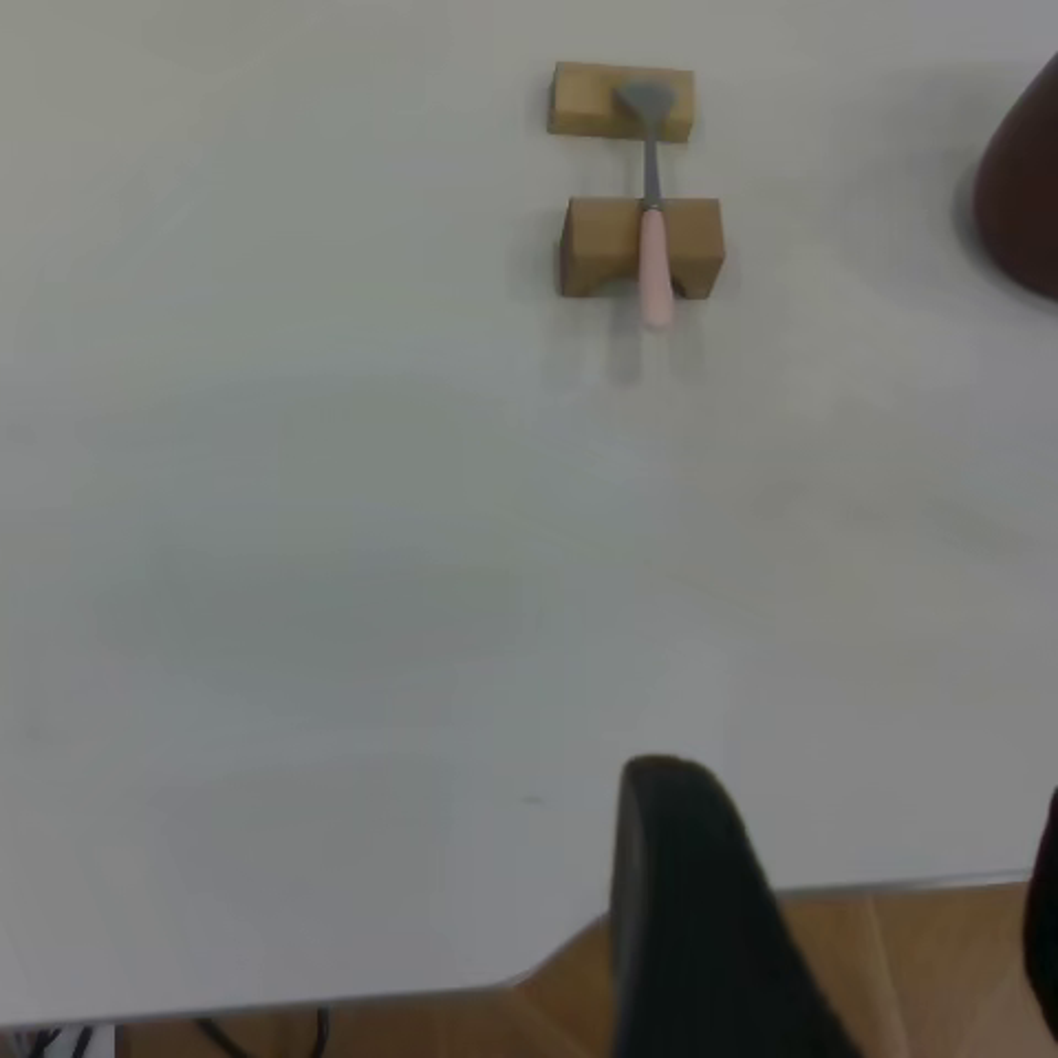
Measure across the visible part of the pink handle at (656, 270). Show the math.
Actual size ≈ 4.7 cm
Edge pixels: (656, 210), (656, 329)
Size in the image = 329 - 210 = 119 px
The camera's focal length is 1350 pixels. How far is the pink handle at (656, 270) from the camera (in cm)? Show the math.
Depth = focal length * actual size / size in the image = 1350 * 4.7 / 119 = 53.3 cm
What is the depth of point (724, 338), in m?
0.541
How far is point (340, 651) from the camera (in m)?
0.485
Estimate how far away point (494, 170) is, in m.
0.578
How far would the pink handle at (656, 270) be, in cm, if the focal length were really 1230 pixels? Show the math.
Depth = focal length * actual size / size in the image = 1230 * 4.7 / 119 = 48.6 cm
